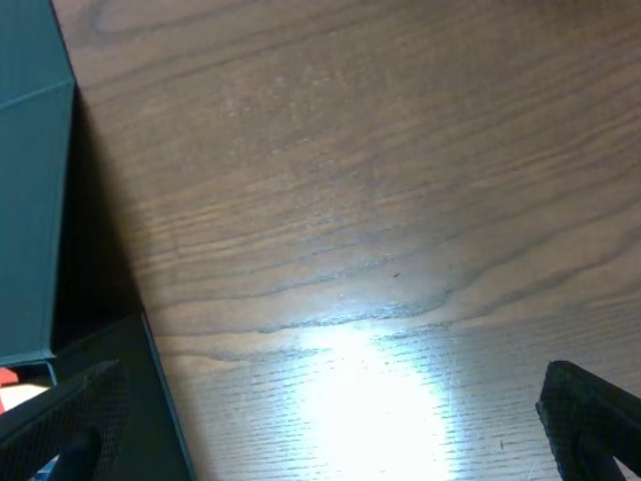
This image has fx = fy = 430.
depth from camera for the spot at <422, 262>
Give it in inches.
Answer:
10.3in
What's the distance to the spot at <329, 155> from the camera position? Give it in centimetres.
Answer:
26.3cm
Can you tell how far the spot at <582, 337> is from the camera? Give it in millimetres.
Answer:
247mm
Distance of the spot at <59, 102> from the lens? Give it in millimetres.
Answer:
293mm
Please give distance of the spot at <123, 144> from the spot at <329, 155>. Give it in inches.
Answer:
5.6in
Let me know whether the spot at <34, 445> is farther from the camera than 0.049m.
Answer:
Yes
